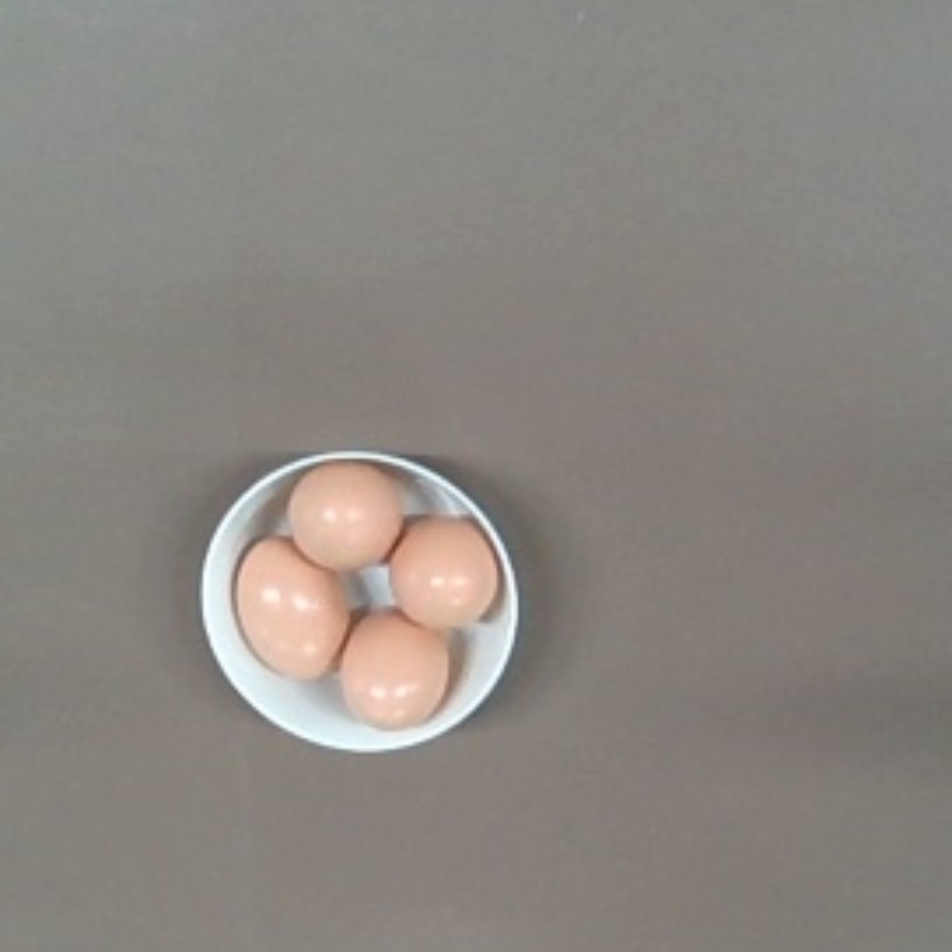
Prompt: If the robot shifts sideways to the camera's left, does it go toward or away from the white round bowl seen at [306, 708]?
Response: toward

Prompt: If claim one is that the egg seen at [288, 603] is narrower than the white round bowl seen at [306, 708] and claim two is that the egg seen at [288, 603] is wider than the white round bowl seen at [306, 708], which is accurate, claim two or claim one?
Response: claim one

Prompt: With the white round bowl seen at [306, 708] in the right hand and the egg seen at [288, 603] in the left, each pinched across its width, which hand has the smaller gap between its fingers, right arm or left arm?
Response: left arm

